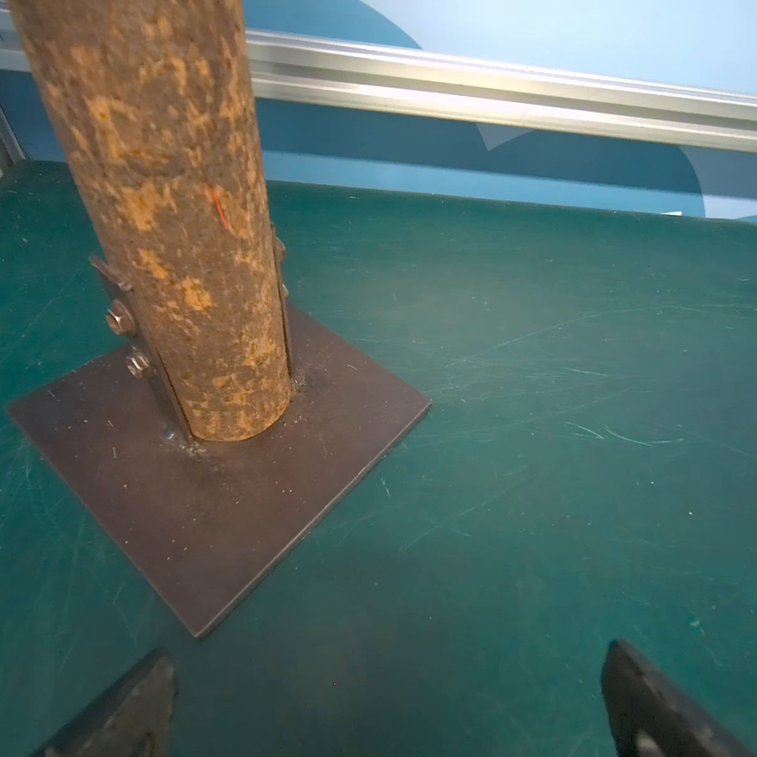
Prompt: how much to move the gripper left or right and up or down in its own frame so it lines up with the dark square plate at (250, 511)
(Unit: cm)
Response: The in-plane displacement from the gripper axis to the dark square plate at (250, 511) amounts to 5.8 centimetres to the left and 2.9 centimetres down.

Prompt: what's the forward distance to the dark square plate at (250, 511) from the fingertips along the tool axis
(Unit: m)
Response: Roughly 0.074 metres.

